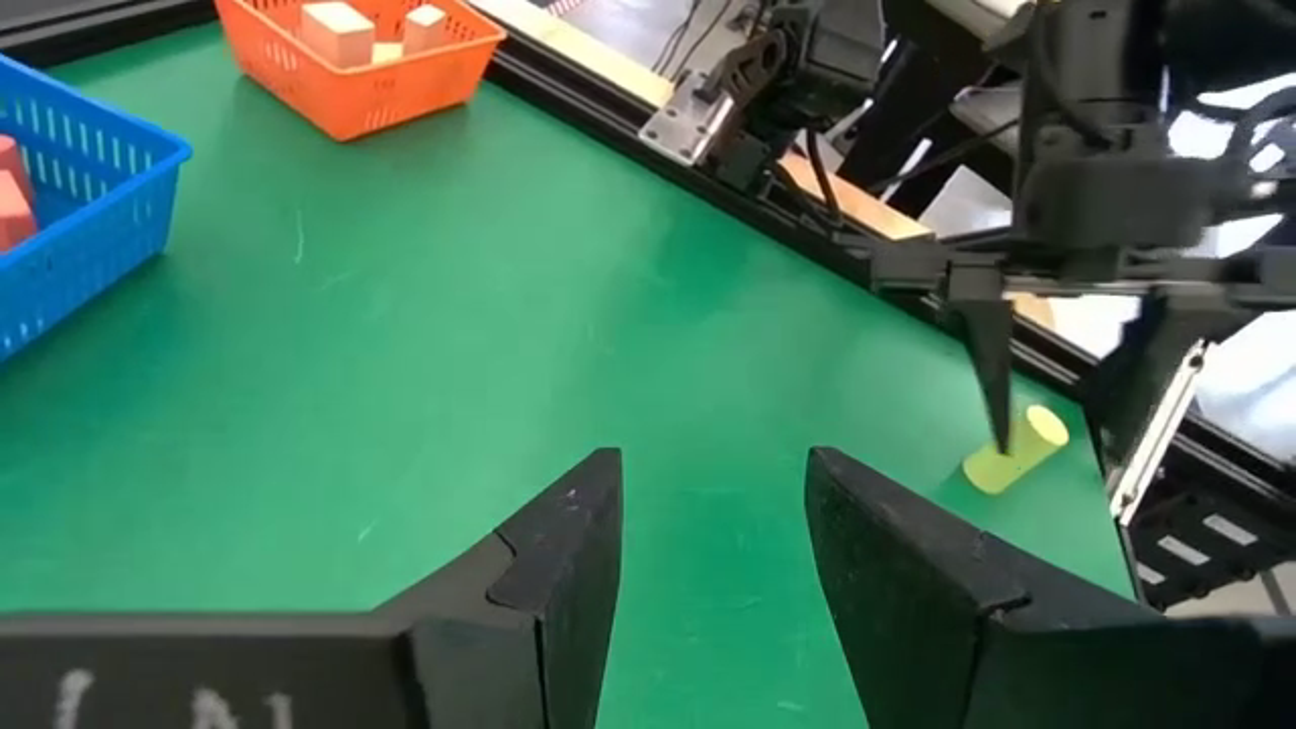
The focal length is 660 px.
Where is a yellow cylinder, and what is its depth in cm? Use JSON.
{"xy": [1037, 442], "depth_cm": 40.1}
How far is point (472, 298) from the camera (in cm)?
36.8
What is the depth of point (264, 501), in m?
0.257
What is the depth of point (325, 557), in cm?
25.3
